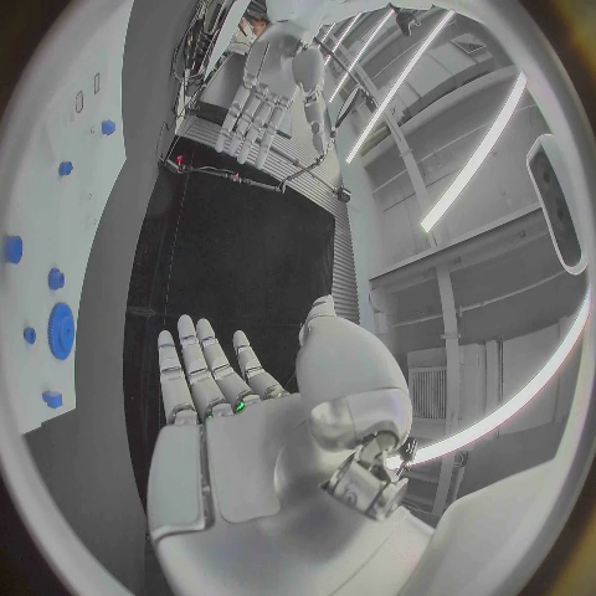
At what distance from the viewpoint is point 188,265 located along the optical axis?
0.75 meters

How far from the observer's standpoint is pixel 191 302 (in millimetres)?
757

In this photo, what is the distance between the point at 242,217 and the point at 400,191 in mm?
2872

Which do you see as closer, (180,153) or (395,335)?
(180,153)

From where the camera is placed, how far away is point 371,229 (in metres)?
2.33

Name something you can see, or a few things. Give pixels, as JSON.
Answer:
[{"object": "gear", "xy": [60, 330]}]

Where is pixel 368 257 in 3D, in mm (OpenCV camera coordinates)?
(983, -426, 2046)

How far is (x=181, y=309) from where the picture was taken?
2.369 feet

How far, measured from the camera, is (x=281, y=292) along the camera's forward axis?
1.12 metres

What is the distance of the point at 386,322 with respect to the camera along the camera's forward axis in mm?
2040

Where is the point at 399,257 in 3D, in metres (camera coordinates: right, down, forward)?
(1.749, -0.535, 2.412)

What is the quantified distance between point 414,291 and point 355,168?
6.351 ft

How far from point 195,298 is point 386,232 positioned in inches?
118.14

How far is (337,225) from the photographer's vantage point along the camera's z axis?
1678 millimetres

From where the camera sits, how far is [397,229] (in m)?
2.47

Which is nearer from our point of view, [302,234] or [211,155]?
[211,155]

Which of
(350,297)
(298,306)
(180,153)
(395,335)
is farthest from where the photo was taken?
(395,335)

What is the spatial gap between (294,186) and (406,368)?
2391 millimetres
